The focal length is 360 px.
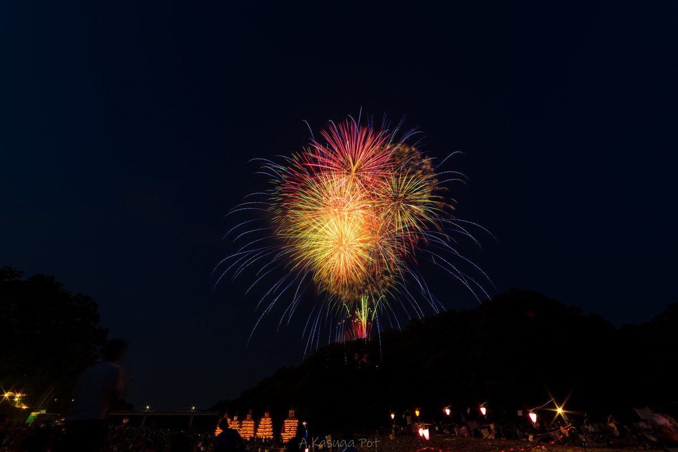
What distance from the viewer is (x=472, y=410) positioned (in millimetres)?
24969

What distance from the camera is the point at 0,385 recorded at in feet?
84.2

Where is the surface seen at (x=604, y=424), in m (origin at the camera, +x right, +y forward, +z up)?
(12.99, 17.69, -9.70)

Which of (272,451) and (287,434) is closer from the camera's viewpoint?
(272,451)

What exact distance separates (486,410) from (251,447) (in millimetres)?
15374

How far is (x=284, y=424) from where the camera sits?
1658 inches

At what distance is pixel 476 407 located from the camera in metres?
25.5

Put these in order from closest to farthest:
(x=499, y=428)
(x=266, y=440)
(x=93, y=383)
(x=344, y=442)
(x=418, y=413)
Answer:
(x=93, y=383) → (x=344, y=442) → (x=499, y=428) → (x=418, y=413) → (x=266, y=440)

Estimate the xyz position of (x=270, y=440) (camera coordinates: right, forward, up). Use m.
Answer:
(-7.46, 39.59, -23.50)

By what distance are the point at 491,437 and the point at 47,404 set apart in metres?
57.1

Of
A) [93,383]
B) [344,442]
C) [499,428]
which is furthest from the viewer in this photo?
[499,428]

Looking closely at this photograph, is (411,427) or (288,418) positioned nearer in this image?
(411,427)

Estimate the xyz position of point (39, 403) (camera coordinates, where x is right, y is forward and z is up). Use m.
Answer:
(-32.09, 38.75, -19.06)

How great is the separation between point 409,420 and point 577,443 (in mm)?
13893

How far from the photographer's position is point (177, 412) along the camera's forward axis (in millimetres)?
54281

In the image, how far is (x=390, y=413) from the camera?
32.1m

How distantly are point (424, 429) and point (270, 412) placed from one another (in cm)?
4043

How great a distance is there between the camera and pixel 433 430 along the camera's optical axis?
2791cm

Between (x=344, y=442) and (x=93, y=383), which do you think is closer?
(x=93, y=383)

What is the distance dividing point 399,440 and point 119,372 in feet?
85.0

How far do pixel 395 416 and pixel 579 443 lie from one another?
763 inches

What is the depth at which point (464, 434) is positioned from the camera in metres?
23.3

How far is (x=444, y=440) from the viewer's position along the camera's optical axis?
21891 millimetres
